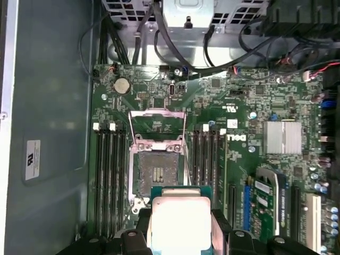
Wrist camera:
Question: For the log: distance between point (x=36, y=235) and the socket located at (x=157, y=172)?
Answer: Roughly 0.140 meters.

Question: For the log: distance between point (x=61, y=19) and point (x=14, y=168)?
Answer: Roughly 0.138 meters.

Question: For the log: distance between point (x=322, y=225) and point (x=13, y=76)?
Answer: Roughly 0.358 meters.

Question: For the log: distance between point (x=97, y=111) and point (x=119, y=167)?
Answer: Roughly 0.079 meters.

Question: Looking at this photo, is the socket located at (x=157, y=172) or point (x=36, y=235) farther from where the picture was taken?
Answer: The socket located at (x=157, y=172).

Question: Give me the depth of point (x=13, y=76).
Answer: Roughly 0.127 meters.

